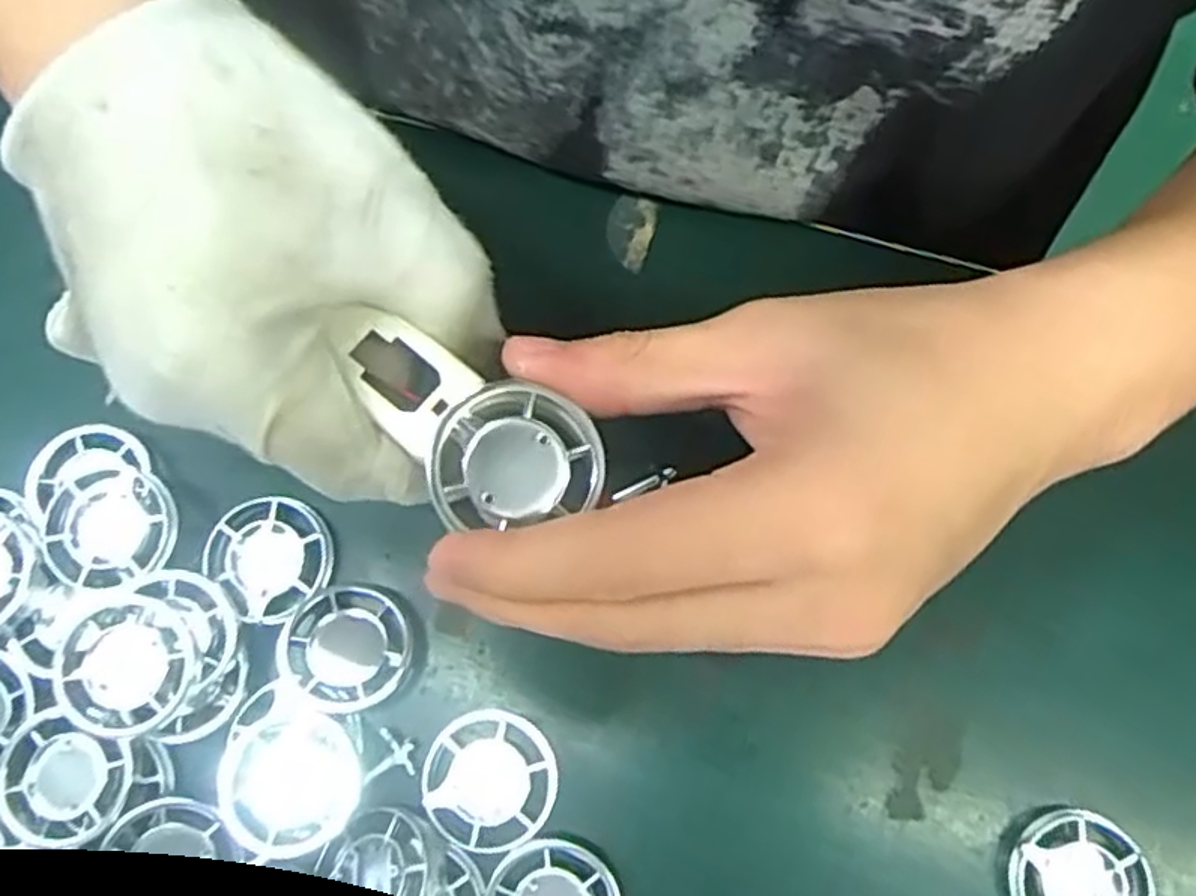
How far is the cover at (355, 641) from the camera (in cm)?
27.6
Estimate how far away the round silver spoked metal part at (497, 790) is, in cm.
26.9
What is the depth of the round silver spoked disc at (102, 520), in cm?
27.6
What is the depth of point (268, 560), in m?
0.276
